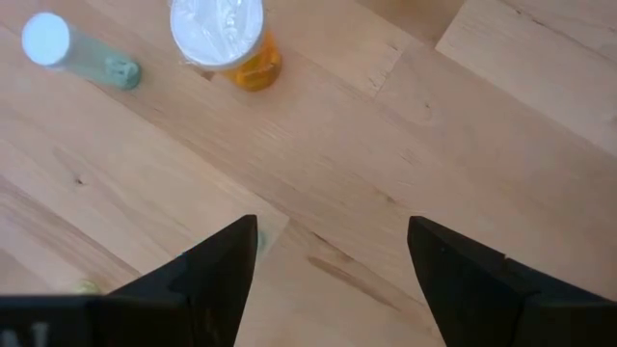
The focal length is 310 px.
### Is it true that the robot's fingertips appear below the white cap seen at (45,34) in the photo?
Yes.

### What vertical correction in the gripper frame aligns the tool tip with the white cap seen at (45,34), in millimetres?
For the arm to point straight at the white cap seen at (45,34), its up/down shift in the end effector's frame is 67 millimetres up.

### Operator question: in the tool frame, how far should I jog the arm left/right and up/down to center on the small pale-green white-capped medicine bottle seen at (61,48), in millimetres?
In the gripper's own frame, pointing the fingers straight at the small pale-green white-capped medicine bottle seen at (61,48) calls for a shift of 136 millimetres left and 60 millimetres up.

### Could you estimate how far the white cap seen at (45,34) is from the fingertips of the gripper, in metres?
The white cap seen at (45,34) is 0.176 metres away.

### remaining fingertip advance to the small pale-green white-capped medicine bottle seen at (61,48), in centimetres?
Approximately 7.4 centimetres.

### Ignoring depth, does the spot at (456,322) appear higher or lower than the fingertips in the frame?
In the frame, the spot at (456,322) appears lower than the fingertips.

